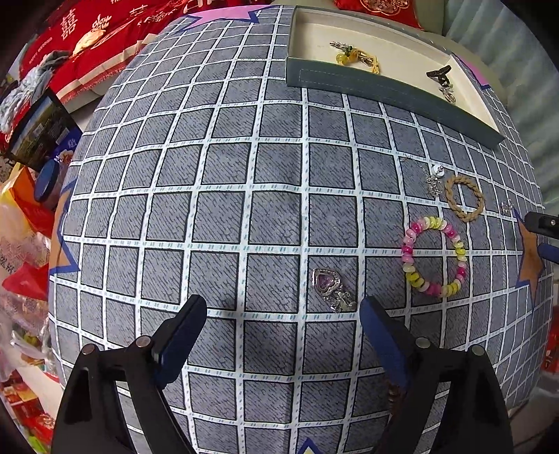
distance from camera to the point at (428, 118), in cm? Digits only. 17.0
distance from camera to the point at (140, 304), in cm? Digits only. 12.7
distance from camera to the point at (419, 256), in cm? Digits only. 13.8
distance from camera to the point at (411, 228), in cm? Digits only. 14.0
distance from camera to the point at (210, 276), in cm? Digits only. 13.3
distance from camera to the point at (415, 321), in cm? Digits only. 12.8
